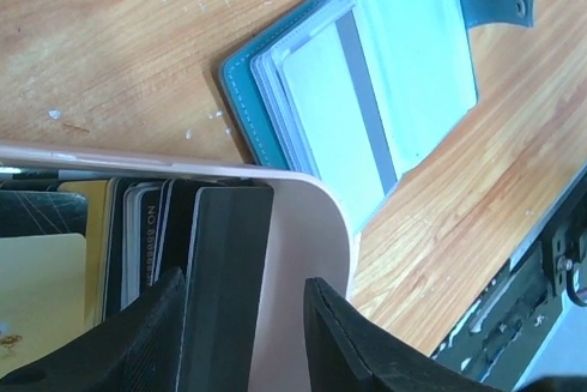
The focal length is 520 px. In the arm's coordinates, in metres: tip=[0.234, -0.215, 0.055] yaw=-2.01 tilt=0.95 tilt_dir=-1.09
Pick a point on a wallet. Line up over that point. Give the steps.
Wallet: pixel (350, 83)
Going straight down, the gripper lands at: (209, 266)
Offset right in the image ≈ 0.081 m
Offset up in the image ≈ 0.062 m
Image right, in the arm's axes = (cos(yaw), sin(yaw)) = (cos(-2.01), sin(-2.01)) = (-0.425, -0.905)
Image up, in the arm's axes = (-sin(yaw), cos(yaw)) = (0.905, -0.425)
Move = offset right × image right + offset up × image up = 0.081 × (-0.425, -0.905) + 0.062 × (0.905, -0.425) = (0.022, -0.100) m
Goal = tip + move = (0.234, -0.215) + (0.022, -0.100) = (0.256, -0.315) m
Distance to move = √(0.022² + (-0.100)²) = 0.102 m
Lined up before moving (within 0.02 m)? 0.102 ≥ 0.02, so no
